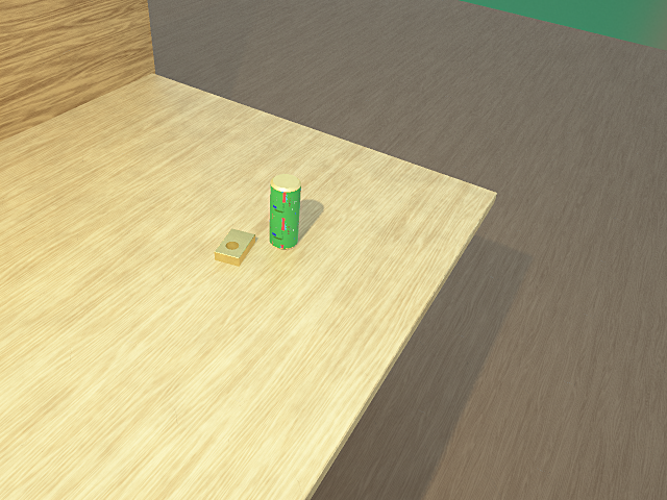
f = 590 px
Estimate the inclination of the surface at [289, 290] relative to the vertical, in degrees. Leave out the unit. 90
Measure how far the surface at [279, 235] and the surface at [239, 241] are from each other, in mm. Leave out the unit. 74
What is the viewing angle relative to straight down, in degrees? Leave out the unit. 51
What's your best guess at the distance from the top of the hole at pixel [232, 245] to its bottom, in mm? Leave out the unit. 14
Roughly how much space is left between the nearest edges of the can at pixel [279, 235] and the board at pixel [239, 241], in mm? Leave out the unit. 26
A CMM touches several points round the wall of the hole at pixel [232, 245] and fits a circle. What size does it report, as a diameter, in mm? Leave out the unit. 23
